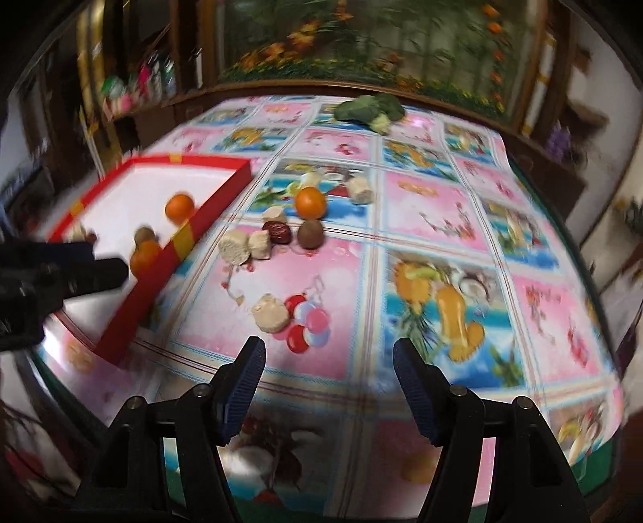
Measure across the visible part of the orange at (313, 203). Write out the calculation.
Physical size ~ 3.0 cm
Edges: (294, 203), (326, 203)
Size in pixels = 326 - 294 = 32 px
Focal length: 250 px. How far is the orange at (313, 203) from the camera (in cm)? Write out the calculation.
Distance from the camera = focal length * physical size / size in pixels = 250 * 3.0 / 32 = 23.4 cm
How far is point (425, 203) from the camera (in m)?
0.272
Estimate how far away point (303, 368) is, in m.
0.148
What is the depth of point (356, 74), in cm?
96.9
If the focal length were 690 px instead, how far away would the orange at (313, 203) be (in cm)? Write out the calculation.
Distance from the camera = focal length * physical size / size in pixels = 690 * 3.0 / 32 = 64.7 cm
